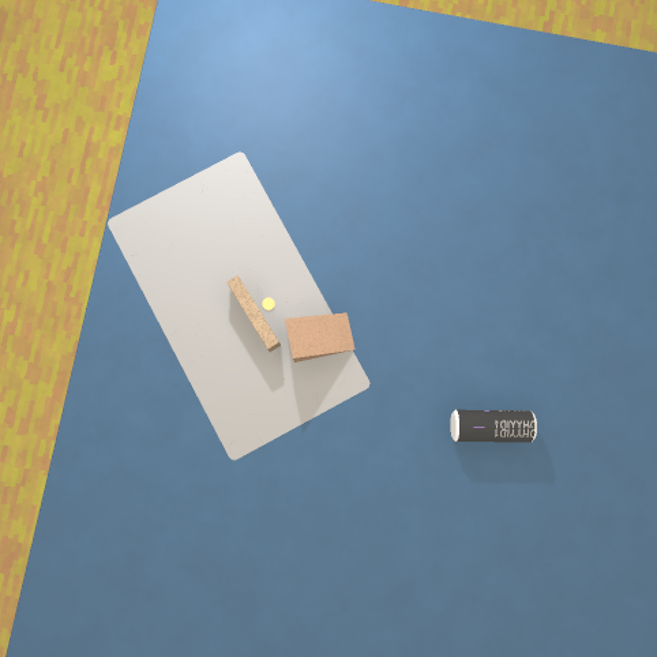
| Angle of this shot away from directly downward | 8° |
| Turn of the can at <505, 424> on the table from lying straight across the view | 1° |
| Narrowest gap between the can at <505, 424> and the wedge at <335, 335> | 7.8 inches |
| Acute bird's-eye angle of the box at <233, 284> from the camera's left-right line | 58° |
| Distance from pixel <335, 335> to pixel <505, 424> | 12.5 inches |
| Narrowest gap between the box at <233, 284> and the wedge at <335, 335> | 0.7 inches |
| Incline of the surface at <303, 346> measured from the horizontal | 36° |
